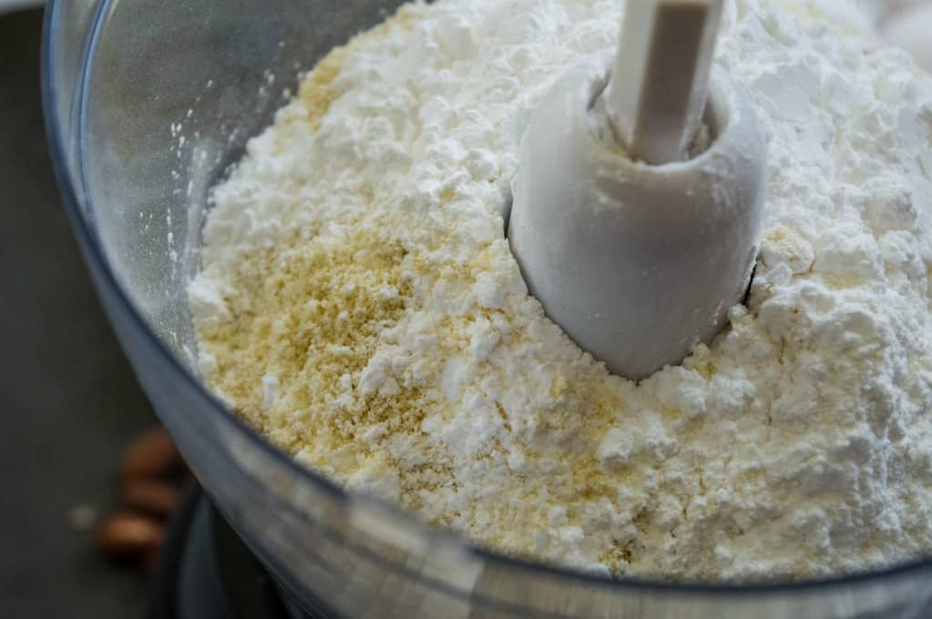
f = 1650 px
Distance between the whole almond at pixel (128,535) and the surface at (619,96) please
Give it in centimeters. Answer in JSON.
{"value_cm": 24.0}
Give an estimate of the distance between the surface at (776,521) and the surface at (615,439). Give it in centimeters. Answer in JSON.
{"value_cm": 3.6}
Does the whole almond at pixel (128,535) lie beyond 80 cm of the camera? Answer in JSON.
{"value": false}
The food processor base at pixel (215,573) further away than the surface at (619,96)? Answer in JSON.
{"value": true}
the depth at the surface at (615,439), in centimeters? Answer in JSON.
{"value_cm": 33.2}
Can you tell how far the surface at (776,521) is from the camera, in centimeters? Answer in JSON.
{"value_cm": 32.9}
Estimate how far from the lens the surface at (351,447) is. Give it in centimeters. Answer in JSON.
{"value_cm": 34.3}
